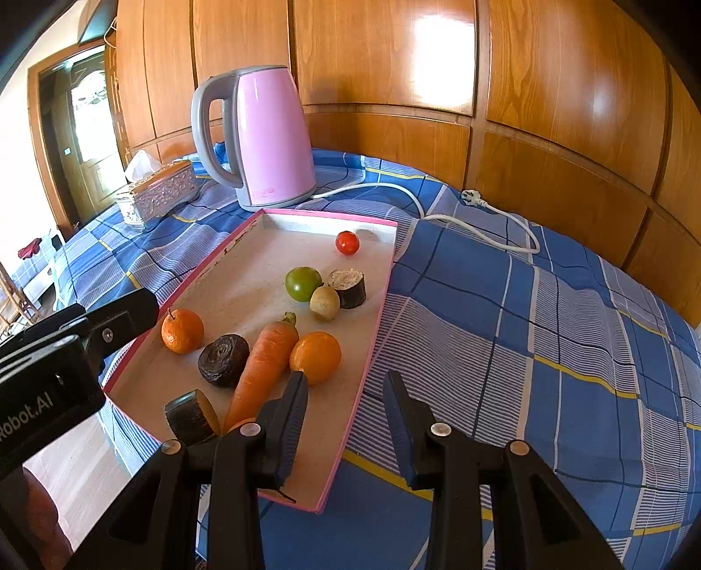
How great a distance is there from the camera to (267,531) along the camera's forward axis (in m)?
0.116

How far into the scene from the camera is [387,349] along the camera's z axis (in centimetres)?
21.6

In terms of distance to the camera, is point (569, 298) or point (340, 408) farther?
point (569, 298)

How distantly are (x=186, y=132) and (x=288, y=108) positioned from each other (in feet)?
2.093

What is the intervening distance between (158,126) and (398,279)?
111.2 centimetres

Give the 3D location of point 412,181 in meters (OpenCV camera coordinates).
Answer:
(0.125, -0.232, 0.451)

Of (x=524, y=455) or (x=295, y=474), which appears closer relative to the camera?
(x=524, y=455)

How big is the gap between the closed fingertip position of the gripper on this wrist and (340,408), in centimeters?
5.9

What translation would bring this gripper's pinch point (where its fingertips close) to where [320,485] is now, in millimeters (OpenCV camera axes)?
(-16, 72, 8)

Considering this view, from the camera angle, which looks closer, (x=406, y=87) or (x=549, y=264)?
(x=549, y=264)

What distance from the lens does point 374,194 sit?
1.385ft

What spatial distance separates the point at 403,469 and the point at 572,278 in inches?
15.09

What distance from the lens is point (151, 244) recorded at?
355 mm

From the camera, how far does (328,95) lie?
428 mm

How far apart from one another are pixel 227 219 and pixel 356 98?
0.340 meters

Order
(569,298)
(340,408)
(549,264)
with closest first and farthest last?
(340,408)
(569,298)
(549,264)

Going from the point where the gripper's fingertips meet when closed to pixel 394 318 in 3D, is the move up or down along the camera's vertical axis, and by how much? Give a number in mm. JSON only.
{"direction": "up", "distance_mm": 25}

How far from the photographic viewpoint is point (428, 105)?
0.364m

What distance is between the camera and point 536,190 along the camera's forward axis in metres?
0.361

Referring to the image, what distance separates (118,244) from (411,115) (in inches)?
25.11

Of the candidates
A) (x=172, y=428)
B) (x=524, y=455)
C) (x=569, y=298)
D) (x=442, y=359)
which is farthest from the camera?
(x=569, y=298)

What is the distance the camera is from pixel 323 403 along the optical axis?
18.0 cm

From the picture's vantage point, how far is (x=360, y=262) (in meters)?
0.293

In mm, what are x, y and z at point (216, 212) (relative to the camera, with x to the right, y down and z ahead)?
(-231, -169, 425)

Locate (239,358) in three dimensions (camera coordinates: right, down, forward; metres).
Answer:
(-0.075, 0.037, 0.180)

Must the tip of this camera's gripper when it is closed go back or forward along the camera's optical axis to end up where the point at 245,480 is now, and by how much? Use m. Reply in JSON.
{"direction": "back", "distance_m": 0.074}

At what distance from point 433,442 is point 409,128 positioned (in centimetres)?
51.1
